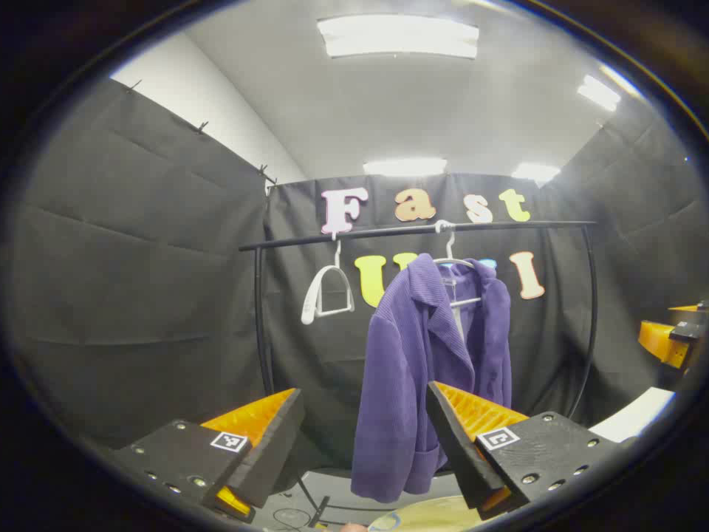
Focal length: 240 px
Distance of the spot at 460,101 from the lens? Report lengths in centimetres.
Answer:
about 160.9 cm
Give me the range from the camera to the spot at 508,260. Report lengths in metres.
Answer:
about 1.020 m
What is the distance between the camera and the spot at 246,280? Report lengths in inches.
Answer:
about 42.8 in
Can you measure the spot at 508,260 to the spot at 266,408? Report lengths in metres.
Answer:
about 1.244 m
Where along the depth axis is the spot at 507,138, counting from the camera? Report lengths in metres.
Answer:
about 1.957 m
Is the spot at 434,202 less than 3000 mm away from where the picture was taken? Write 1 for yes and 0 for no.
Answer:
1
